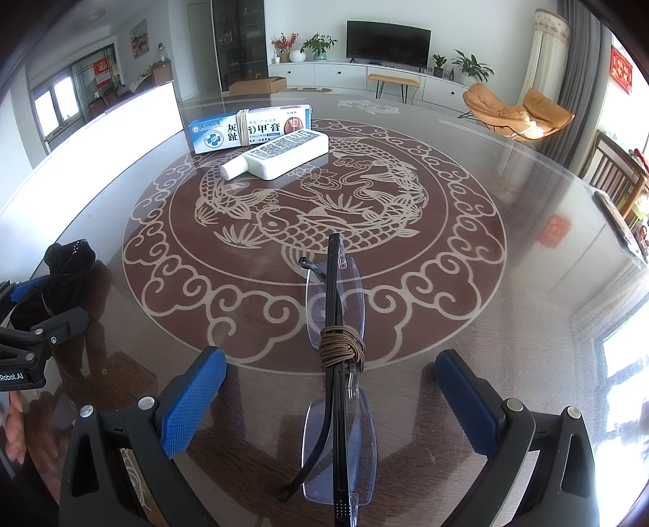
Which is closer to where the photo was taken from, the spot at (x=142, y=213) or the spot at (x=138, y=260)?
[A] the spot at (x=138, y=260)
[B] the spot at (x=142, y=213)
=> [A]
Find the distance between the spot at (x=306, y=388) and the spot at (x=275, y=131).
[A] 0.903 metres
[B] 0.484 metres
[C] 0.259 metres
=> [C]
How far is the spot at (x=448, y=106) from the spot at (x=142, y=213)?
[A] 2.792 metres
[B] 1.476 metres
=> [A]
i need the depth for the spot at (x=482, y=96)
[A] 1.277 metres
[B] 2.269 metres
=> [A]
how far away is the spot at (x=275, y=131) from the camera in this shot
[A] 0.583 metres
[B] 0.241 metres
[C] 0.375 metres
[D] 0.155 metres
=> [B]
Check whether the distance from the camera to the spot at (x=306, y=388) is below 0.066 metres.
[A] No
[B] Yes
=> [A]
